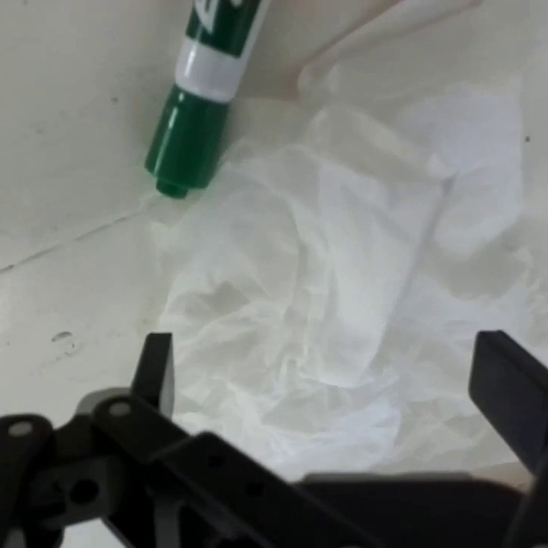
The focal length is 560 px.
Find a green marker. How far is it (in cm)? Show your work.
Position in the image: (195, 149)
Endpoints: (175, 84), (230, 102)
Apparent size = sqrt((230 - 175)^2 + (102 - 84)^2) = 58 px
True size ≈ 1.4 cm
Depth = focal length * true size / apparent size = 560 * 1.4 / 58 = 13.5 cm
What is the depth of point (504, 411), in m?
0.14
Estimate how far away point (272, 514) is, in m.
0.08
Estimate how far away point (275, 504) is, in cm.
8.1
